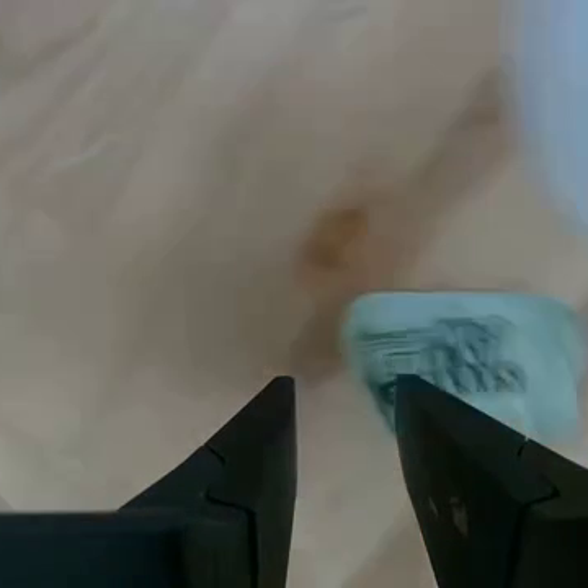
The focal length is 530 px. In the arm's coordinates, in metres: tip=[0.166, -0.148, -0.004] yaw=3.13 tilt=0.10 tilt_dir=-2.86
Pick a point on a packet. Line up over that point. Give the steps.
Packet: at (466, 355)
Going straight down, the gripper lands at: (337, 380)
Error right in the picture ≈ 0.024 m
Error up in the picture ≈ 0.008 m
Picture right, in the arm's axes = (cos(yaw), sin(yaw)) = (cos(3.13), sin(3.13)) = (-1.000, 0.012)
Picture up, in the arm's axes = (-sin(yaw), cos(yaw)) = (-0.012, -1.000)
Move = error right × picture right + error up × picture up = 0.024 × (-1.000, 0.012) + 0.008 × (-0.012, -1.000) = (-0.024, -0.008) m
Target = tip + move = (0.166, -0.148) + (-0.024, -0.008) = (0.142, -0.156) m
Length of the move = √((-0.024)² + (-0.008)²) = 0.025 m
Already lined up (within 0.02 m)? 0.025 ≥ 0.02, so no
